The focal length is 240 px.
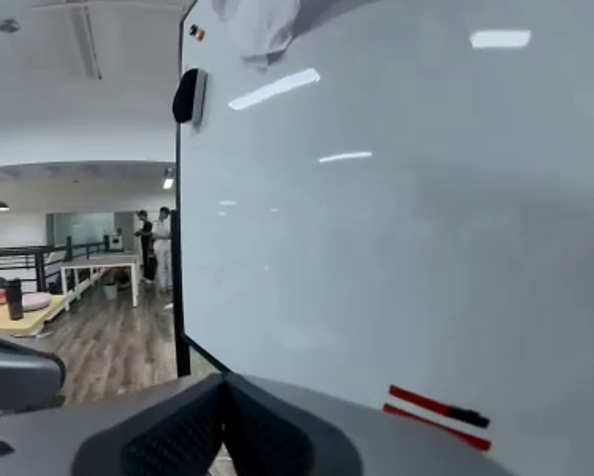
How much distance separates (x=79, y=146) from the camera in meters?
2.041

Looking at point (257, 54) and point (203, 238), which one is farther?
point (203, 238)

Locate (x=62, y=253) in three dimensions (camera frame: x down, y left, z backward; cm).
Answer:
(18.9, 374.9, -265.3)

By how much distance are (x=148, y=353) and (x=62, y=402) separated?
0.893 m

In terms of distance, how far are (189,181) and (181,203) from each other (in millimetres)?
65

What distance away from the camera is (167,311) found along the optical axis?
109.65 inches

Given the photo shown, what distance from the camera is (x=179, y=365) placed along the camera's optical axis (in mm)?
551

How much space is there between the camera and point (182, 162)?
0.519 m

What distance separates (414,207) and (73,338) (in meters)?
2.946

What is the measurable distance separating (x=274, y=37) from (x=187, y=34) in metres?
0.431

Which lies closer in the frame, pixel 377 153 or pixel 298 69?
pixel 377 153

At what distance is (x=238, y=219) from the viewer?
375 mm

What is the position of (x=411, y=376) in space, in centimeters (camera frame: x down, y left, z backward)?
(12.2, -11.1, -20.1)

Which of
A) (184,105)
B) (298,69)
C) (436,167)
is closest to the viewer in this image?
(436,167)

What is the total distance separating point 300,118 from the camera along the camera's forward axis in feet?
0.937

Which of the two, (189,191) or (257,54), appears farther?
(189,191)

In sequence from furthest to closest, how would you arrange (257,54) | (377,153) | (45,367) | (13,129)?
(13,129), (257,54), (377,153), (45,367)

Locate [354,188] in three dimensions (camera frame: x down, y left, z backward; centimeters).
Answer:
(-4.9, -5.8, -24.6)

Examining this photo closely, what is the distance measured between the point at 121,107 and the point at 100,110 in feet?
0.890

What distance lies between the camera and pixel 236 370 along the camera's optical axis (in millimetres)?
384

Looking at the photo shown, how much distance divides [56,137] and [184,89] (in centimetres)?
311.1

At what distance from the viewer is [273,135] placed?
0.317 metres

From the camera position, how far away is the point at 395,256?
8.64 inches
